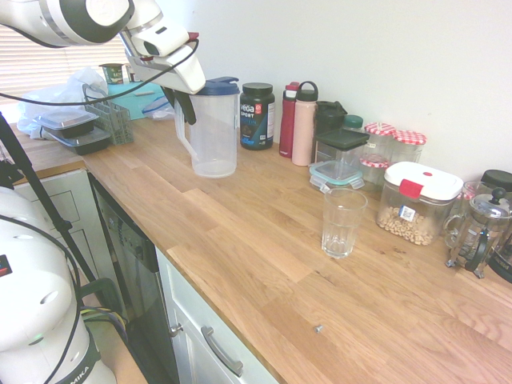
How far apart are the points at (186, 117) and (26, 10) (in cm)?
30.4
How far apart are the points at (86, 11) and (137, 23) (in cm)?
10.8
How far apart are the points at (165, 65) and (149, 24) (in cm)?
6.8
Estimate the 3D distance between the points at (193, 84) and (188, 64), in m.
0.033
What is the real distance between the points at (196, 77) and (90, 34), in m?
0.171
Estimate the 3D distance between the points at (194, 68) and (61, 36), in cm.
19.8
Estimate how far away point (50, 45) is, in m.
0.491
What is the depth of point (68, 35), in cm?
45.6
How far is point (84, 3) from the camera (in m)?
0.410
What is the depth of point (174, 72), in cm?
55.8
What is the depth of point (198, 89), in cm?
56.7
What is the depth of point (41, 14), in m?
0.440
